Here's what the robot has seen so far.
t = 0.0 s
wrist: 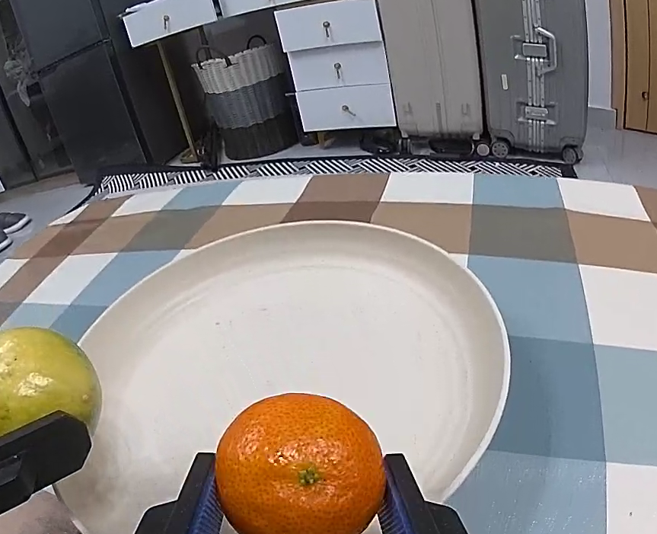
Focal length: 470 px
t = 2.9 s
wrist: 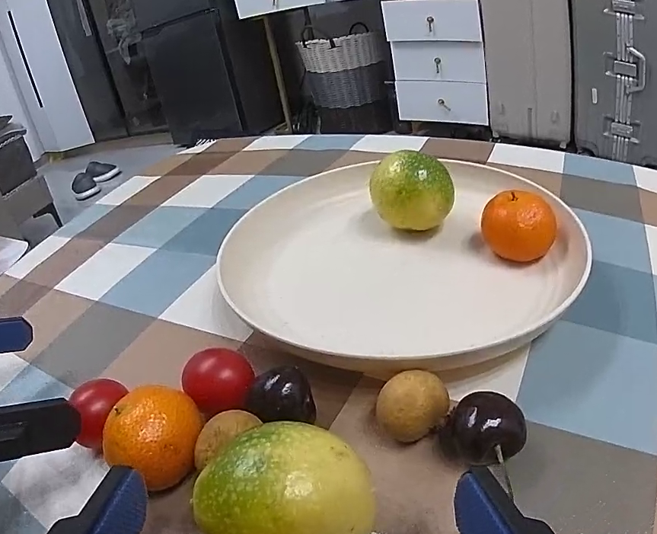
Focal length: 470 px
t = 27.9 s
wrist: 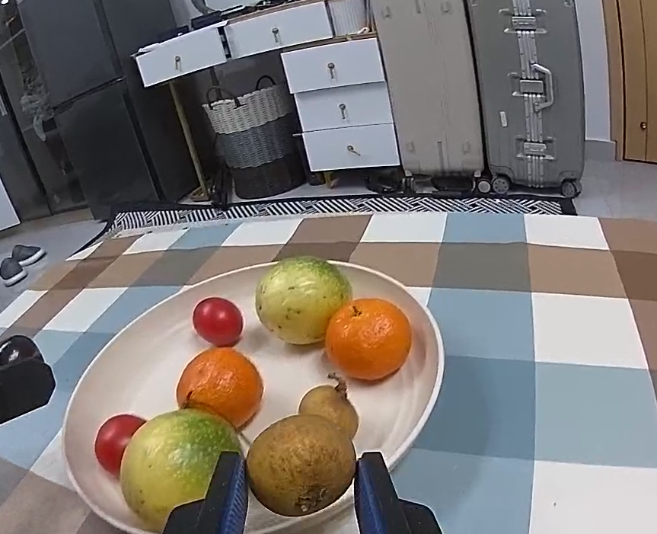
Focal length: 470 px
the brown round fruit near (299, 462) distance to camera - 105 millimetres
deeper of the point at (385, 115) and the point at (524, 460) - the point at (385, 115)
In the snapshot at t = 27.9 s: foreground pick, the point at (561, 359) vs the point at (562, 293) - the point at (561, 359)
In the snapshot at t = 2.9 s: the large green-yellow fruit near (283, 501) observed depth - 103 millimetres
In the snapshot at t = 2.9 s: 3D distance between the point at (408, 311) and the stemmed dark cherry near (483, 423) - 88 millimetres
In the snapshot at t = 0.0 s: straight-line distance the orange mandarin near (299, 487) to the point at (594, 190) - 316 millimetres
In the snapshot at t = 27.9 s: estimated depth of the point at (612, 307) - 246 millimetres
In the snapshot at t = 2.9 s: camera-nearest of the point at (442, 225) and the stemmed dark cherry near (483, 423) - the stemmed dark cherry near (483, 423)
